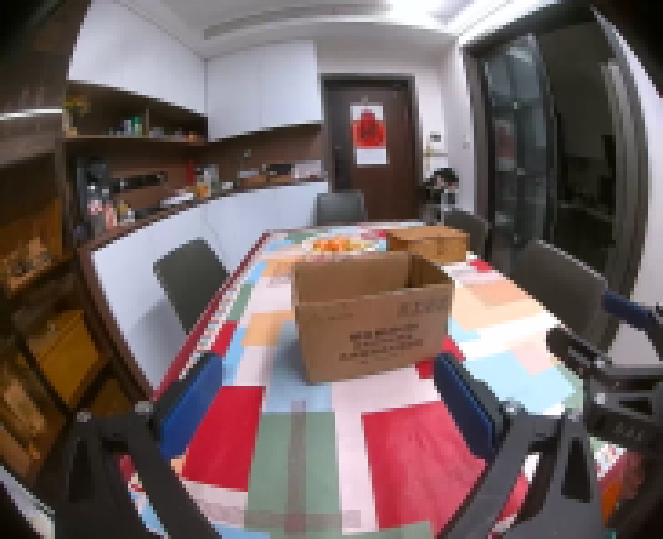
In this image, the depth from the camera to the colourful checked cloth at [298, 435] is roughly 11.8 inches.
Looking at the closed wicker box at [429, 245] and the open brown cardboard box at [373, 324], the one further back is the closed wicker box.
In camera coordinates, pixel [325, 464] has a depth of 10.1 inches.
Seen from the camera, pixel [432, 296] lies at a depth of 13.2 inches.
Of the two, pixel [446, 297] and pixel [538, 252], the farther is pixel [538, 252].
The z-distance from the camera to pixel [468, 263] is 30.0 inches.
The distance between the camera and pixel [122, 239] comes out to 31.3 inches.
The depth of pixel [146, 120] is 41.3 inches.
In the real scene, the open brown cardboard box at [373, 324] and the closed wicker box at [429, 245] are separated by 19.1 inches, point to point.
